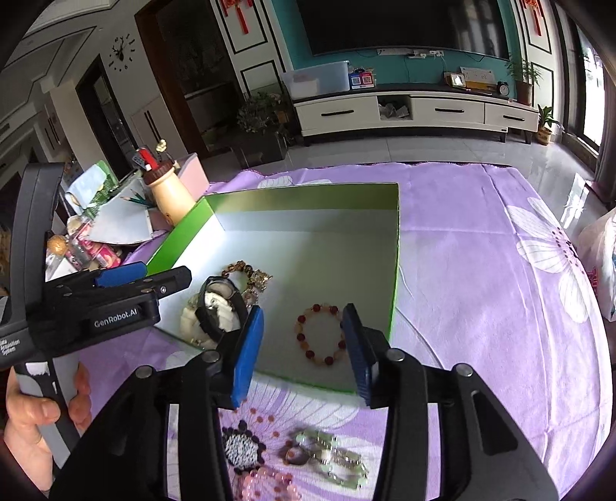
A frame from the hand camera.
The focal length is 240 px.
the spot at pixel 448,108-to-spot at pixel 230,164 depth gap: 2.4 feet.
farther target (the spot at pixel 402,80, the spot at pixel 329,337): The spot at pixel 402,80.
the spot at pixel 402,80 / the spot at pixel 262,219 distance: 6.2 feet.
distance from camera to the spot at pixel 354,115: 4.8 feet.
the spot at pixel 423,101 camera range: 4.1 feet.
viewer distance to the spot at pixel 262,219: 1.1 feet.
